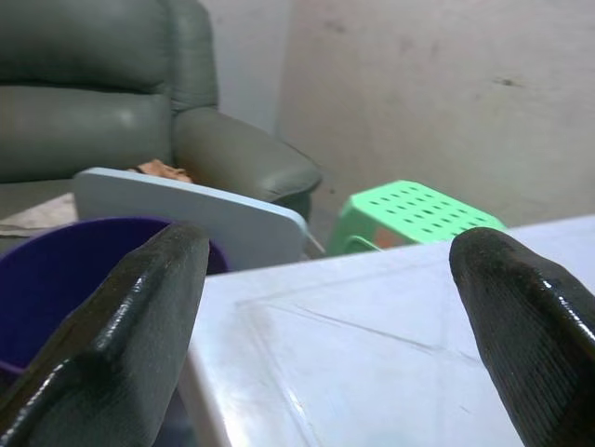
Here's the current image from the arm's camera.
Give me the range from the camera to pixel (390, 351). Answer in millimetres. Roughly is fine.
209
Give me the range from the camera to pixel (297, 411). Answer in millimetres. Roughly is fine.
170
Give me the range from the camera to pixel (308, 289). Answer in millimetres. Roughly is fine.
240
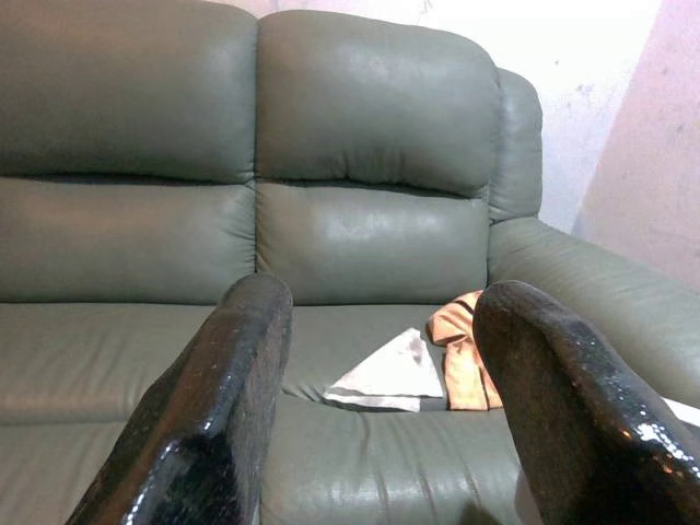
Give me the range from the camera to pixel (238, 49). Answer in millimetres. Roughly is fine.
840
Give me the range from the camera to pixel (459, 322). Answer in millimetres. Roughly is fine.
806
Give me the range from the camera to pixel (47, 207). Answer in millimetres. Roughly is fine.
824
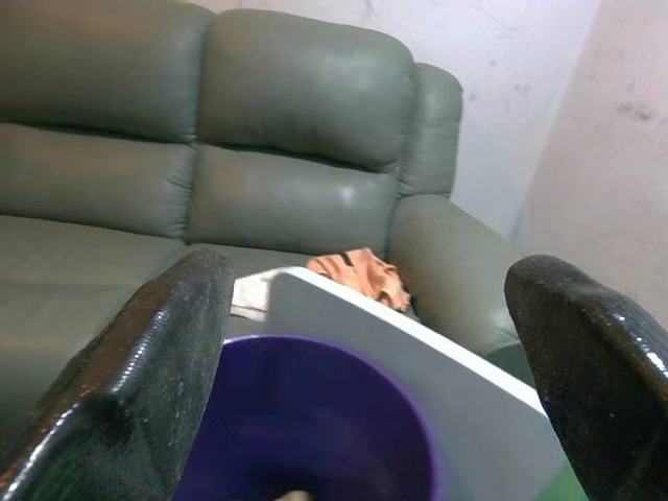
Give me the range from the camera to pixel (180, 143). Answer in millimetres. Roughly is fine.
1054
Give me the range from the camera to pixel (125, 440). Answer in millimetres. Roughly is fine.
57
Give me the range from the camera to pixel (348, 248). Answer in millimetres. Roughly is fine.
1046
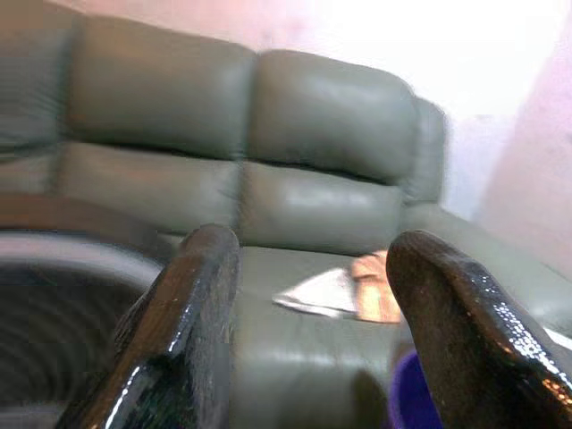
Give me the range from the camera to pixel (164, 206). Answer in millimetres. Roughly is fine.
956
Give me the range from the camera to pixel (48, 256). Answer in millimetres. Roughly is fine.
188
Give me the range from the camera to pixel (271, 287). Answer in millimetres. Roughly is fine.
862
